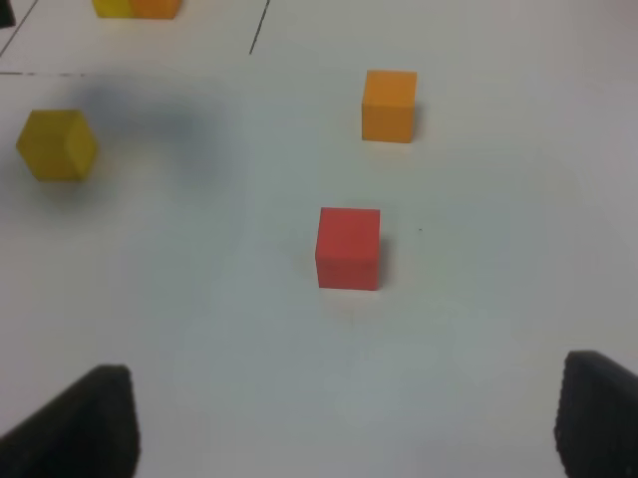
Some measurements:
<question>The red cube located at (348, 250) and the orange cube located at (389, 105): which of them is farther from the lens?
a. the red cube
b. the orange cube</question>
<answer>b</answer>
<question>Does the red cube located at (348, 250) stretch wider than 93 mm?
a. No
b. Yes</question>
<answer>a</answer>
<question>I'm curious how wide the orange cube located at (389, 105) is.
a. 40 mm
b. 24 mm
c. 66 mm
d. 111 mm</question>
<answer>a</answer>
